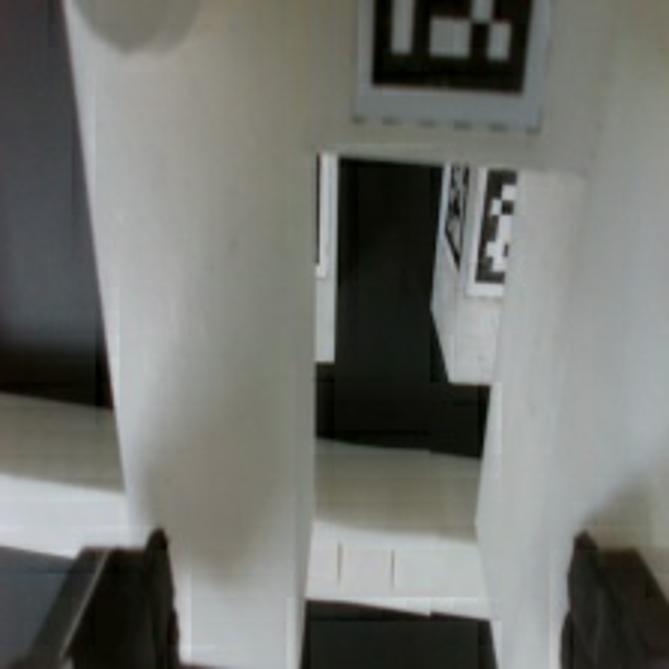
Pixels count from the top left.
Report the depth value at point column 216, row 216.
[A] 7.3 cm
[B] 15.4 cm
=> [A]
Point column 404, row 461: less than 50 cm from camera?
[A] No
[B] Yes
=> [B]
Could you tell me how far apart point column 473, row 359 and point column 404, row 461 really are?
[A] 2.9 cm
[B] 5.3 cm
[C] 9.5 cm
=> [B]
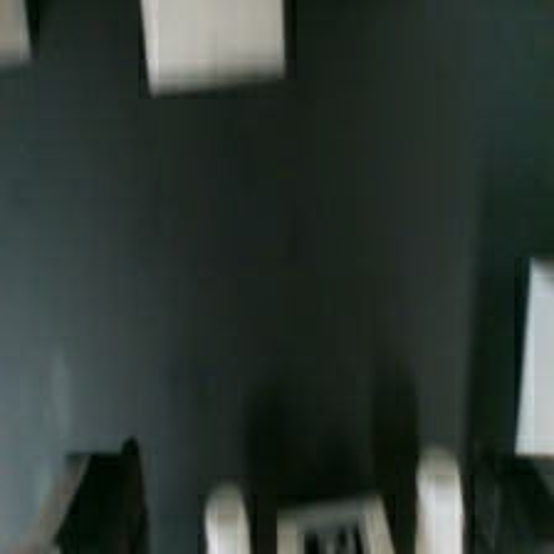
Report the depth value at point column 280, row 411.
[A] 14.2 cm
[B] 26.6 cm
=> [A]
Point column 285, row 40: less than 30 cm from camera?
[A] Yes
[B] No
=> [A]
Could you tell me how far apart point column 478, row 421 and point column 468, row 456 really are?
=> 0.9 cm
